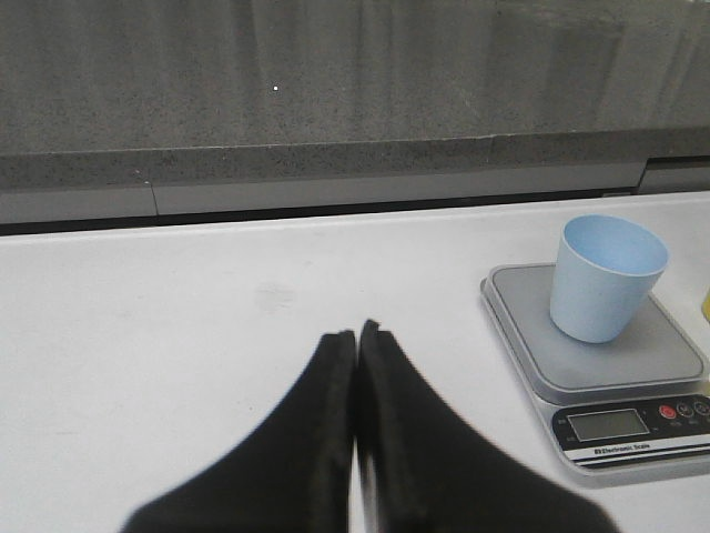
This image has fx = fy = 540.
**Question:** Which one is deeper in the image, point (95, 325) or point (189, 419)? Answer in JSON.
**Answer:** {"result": "point (95, 325)"}

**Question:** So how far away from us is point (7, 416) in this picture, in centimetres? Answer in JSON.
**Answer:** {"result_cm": 40.6}

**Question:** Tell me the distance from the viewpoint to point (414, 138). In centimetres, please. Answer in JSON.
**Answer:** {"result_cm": 59.1}

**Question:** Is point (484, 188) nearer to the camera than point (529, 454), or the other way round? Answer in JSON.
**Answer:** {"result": "point (529, 454)"}

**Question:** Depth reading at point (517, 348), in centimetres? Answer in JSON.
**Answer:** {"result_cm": 44.6}

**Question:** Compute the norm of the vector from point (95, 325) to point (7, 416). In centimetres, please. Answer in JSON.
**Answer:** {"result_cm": 10.0}

